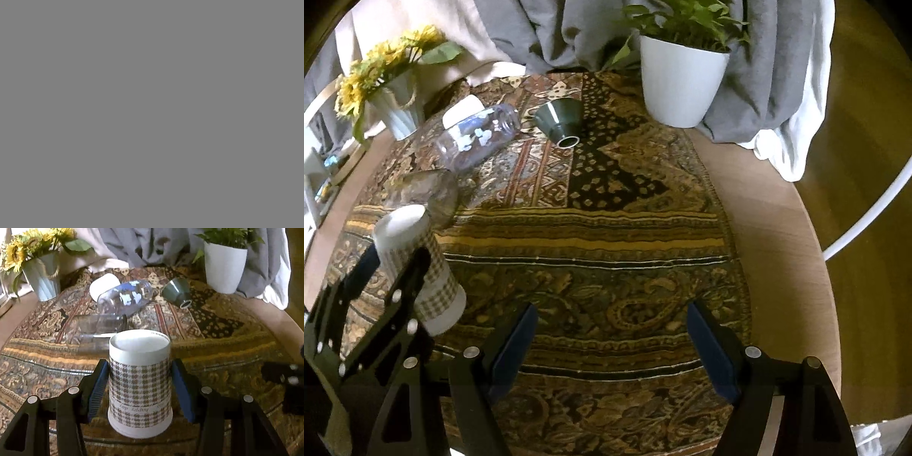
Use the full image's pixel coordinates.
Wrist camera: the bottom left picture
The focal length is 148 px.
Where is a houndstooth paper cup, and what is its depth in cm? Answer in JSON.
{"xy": [139, 382], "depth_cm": 9.9}
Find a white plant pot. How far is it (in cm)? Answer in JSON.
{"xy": [225, 270], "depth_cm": 35.0}
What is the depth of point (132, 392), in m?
0.100
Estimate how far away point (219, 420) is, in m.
0.052
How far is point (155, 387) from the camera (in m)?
0.101
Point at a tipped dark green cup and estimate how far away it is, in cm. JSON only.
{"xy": [176, 292], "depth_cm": 32.0}
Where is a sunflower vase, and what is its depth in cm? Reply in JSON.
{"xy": [43, 279], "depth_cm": 39.9}
